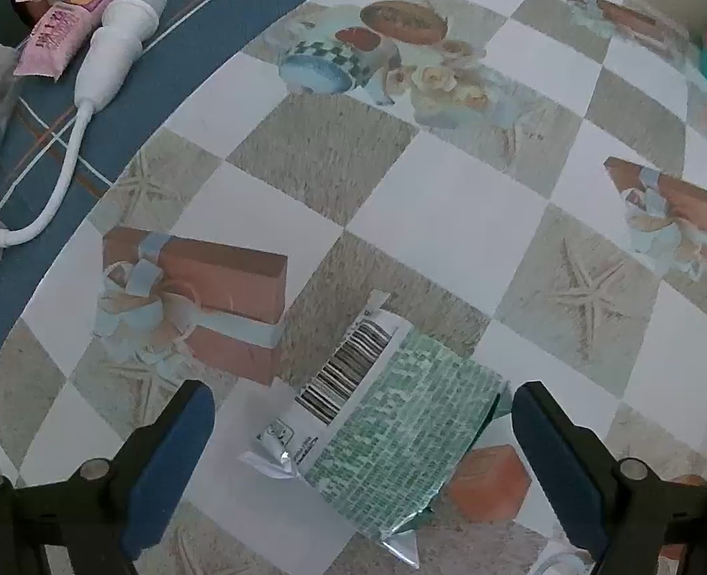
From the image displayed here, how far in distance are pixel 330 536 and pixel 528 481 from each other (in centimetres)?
7.5

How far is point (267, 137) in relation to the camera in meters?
0.177

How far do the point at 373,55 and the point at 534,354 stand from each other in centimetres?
16.7

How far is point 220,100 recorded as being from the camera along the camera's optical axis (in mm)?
186

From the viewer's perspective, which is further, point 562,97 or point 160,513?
point 562,97

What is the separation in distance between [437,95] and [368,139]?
4.5 cm

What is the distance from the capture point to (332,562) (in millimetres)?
122

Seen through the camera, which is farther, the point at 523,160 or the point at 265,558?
the point at 523,160

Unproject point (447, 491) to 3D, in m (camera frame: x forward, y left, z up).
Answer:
(0.129, -0.033, -0.073)

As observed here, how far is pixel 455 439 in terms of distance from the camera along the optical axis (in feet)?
0.362

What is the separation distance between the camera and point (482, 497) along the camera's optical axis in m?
0.127

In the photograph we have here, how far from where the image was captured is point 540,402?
0.093m

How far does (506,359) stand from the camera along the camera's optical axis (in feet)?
0.467

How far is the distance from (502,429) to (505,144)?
0.125 metres

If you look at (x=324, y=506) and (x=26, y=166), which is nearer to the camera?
(x=324, y=506)

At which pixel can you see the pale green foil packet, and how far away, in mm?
(395, 429), 111 mm

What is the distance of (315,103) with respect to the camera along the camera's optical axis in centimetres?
18.2

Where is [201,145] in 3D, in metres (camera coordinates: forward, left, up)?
(0.178, 0.074, 0.068)
